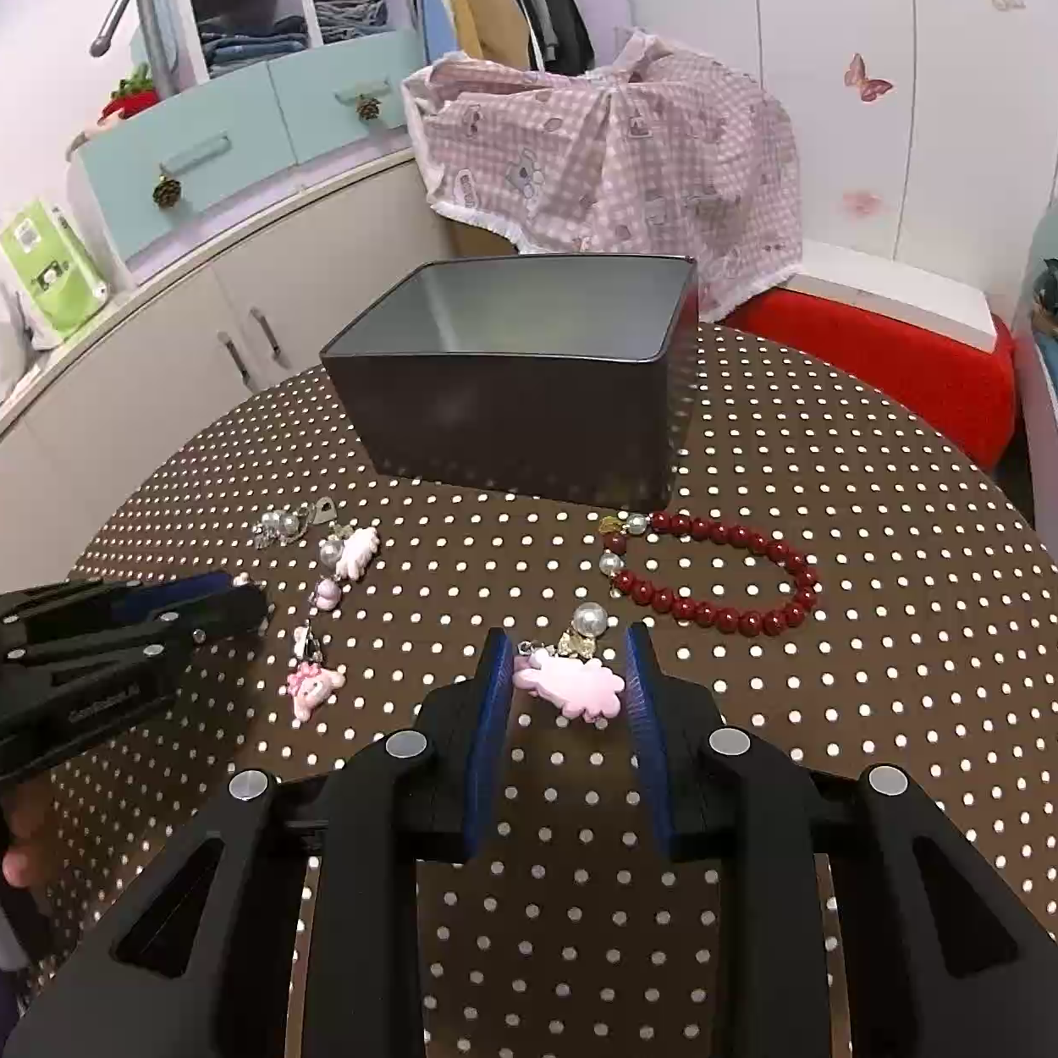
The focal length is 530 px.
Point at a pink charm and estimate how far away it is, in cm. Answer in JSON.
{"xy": [583, 689], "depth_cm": 12.0}
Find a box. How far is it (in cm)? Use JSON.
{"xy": [541, 376], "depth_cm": 17.0}
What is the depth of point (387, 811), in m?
0.063
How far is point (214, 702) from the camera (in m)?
0.171
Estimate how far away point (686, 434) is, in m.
0.233
